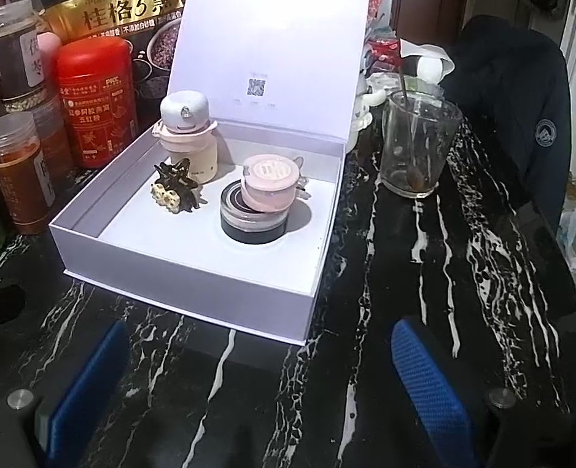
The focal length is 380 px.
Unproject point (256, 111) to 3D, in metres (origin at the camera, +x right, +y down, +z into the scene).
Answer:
(-0.035, -0.139, 0.412)

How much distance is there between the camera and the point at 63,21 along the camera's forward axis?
14.78 inches

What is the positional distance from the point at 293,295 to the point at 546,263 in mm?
331

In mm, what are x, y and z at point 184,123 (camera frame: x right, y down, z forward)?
(-102, -109, 352)

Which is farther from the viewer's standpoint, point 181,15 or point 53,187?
point 181,15

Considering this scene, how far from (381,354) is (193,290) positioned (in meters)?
0.153

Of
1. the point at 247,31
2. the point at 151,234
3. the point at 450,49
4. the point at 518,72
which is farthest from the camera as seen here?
the point at 450,49

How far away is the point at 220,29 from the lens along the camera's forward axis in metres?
0.396

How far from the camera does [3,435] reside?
5.4cm

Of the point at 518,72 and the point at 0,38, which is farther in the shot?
the point at 518,72

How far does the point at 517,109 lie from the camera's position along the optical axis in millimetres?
589

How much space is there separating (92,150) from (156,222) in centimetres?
14.6

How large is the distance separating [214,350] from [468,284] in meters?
0.248

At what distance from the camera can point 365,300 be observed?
320mm

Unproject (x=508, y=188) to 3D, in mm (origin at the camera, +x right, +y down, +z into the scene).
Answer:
(330, -64, 489)

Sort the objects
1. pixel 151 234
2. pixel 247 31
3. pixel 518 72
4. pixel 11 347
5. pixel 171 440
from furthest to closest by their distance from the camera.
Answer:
pixel 518 72
pixel 247 31
pixel 151 234
pixel 11 347
pixel 171 440

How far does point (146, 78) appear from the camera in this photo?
1.477 feet

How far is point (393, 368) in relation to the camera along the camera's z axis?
27.1 centimetres

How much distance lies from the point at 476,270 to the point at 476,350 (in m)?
0.100

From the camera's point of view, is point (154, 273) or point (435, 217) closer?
point (154, 273)

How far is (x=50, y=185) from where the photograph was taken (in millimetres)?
336

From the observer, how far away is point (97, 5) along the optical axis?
0.376 m

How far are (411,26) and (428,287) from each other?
4080 mm
